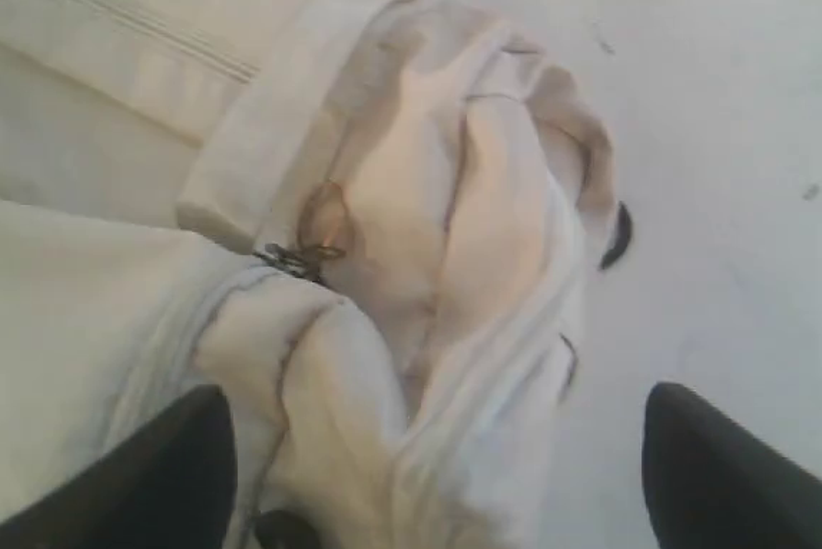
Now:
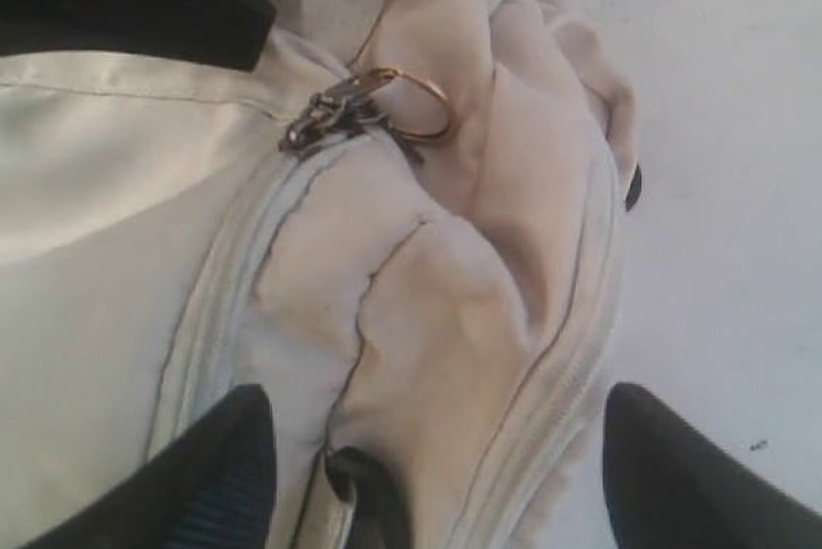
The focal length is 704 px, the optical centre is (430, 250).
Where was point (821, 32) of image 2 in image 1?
out of view
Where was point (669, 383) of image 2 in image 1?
[710, 166]
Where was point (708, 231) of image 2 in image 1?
[703, 17]
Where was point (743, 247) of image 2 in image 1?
[742, 18]
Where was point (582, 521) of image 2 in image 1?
[661, 326]
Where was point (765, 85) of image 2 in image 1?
out of view
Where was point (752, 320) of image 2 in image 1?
[774, 80]
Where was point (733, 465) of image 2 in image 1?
on the gripper
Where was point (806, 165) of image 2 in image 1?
out of view
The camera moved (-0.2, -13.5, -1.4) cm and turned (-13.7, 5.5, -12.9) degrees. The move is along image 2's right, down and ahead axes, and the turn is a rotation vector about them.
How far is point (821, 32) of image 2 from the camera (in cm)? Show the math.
In image 1: out of view, so can't triangulate
Depth ≈ 28.8 cm
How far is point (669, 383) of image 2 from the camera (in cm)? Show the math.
In image 1: (710, 166)
Lens distortion: small
Without the rotation = (710, 166) rotated by (13.7, -5.5, 12.9) degrees = (677, 54)
Shift in y = 54 − 383 = -329 px
Pixels from centre = 54 − 250 = -196 px
Depth = (focal length × move down − pixels from centre × move ahead) ÷ shift = (704 × (-13.5) − (-196) × (-1.4)) ÷ (-329) = (-9504 − 274.4) ÷ (-329) = -9778.4 ÷ (-329) = 29.7 cm
